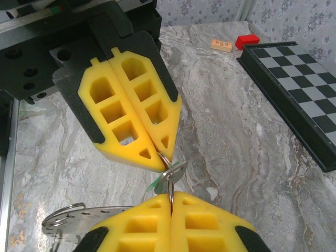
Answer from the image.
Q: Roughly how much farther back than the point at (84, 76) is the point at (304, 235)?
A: 0.214 m
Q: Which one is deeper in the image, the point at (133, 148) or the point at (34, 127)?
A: The point at (34, 127)
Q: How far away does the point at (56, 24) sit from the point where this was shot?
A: 0.092 m
